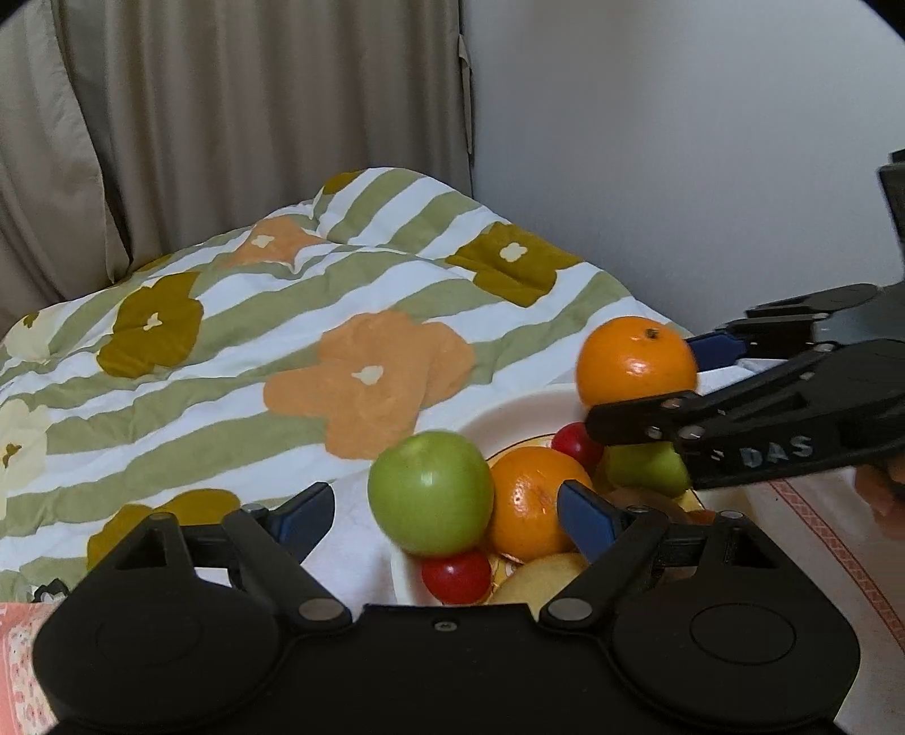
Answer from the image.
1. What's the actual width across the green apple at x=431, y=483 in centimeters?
5.2 centimetres
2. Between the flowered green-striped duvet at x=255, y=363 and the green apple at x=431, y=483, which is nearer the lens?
The green apple
